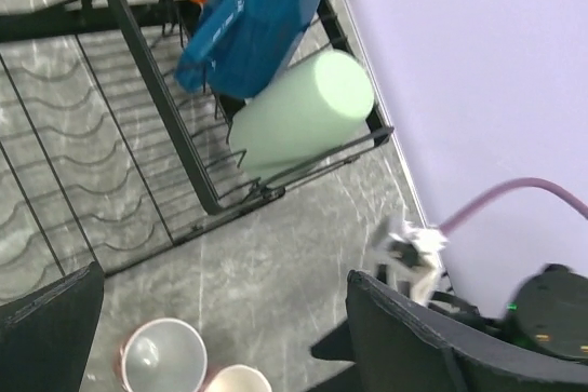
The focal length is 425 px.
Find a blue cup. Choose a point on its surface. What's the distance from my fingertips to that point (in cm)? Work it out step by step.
Where the fingertips would meet: pixel (223, 277), depth ≈ 14.9 cm
Blue cup: pixel (253, 25), depth ≈ 28.8 cm
Forward = object depth - fingertip depth = 28.8 - 14.9 = 13.9 cm
Right of the fingertips ≈ 1.5 cm
Down from the fingertips ≈ -15.6 cm
Straight-line distance = √(forward² + right² + down²) = √(13.9² + 1.5² + (-15.6)²) = 20.9 cm
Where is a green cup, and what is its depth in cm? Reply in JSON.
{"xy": [301, 112], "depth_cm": 28.6}
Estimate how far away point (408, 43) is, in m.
0.787
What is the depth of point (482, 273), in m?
0.770
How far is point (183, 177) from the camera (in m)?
0.547
